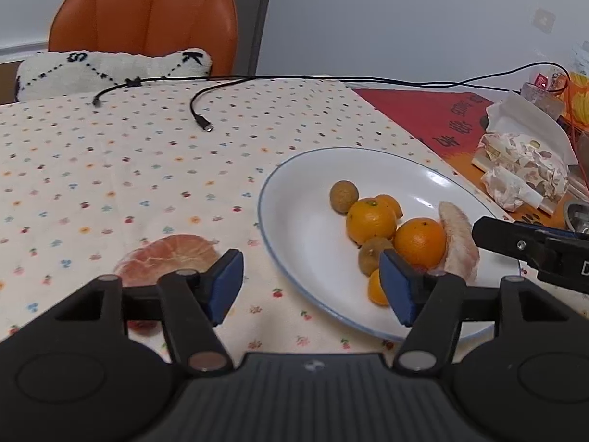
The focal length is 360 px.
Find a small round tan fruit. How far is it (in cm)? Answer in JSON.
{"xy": [344, 192], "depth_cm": 29.7}
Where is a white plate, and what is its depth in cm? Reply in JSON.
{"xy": [304, 235], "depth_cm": 26.9}
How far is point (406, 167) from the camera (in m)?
0.338
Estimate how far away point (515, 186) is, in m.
0.367
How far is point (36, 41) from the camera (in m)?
1.147
